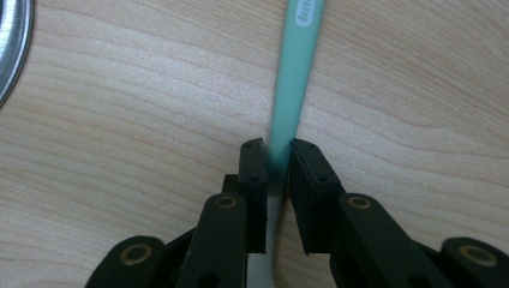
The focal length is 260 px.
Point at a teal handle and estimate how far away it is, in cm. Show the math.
Location: (291, 59)
Edge pixels: (276, 87), (304, 91)
Apparent span = √((304 − 276)² + (91 − 87)²) = 28 px
Physical span ≈ 1.2 cm
Distance from the camera = focal length × physical span ÷ apparent span = 260 × 1.2 ÷ 28 = 11.1 cm
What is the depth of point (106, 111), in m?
0.113
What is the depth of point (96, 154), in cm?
11.4
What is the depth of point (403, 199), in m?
0.115
